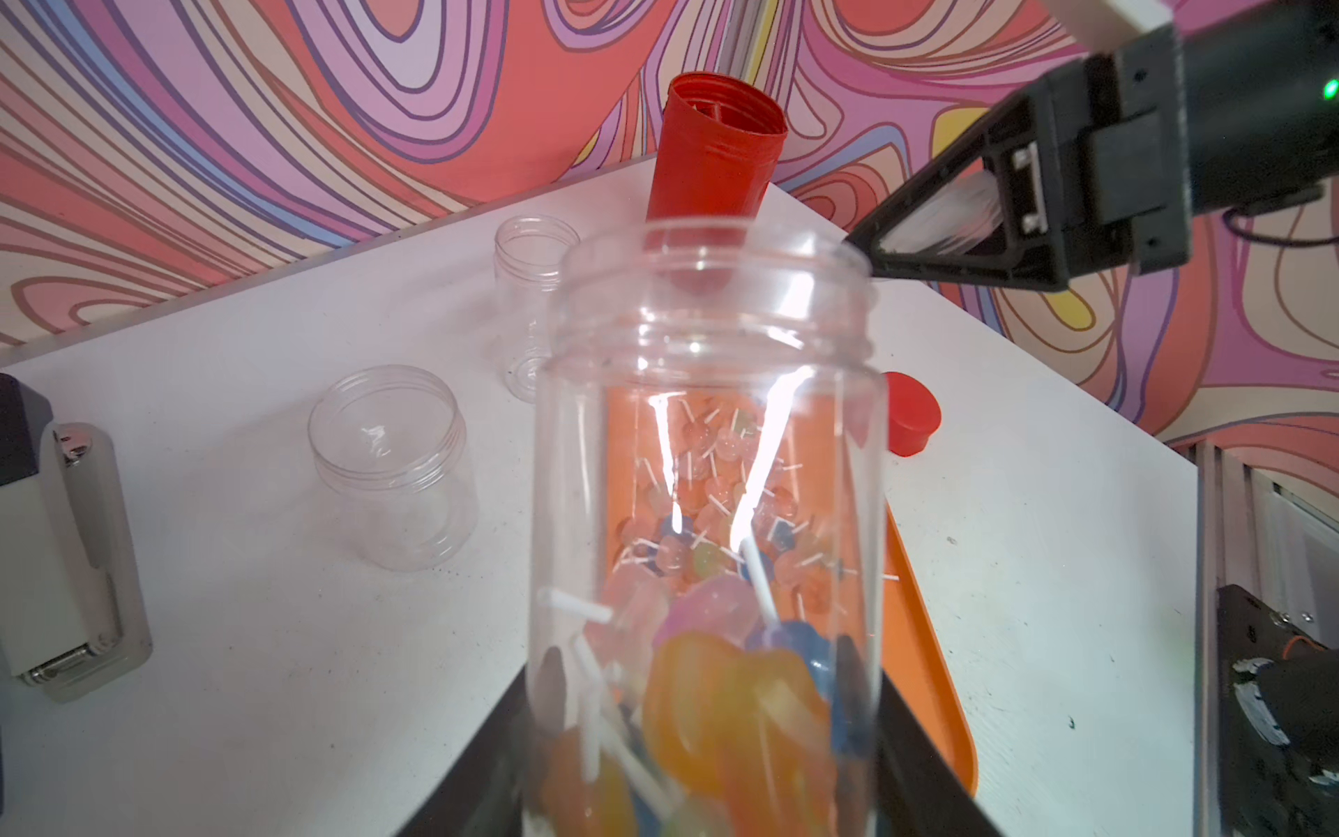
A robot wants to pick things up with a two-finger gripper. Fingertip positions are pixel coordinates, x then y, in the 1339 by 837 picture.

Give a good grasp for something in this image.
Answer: [[298, 490], [483, 422]]

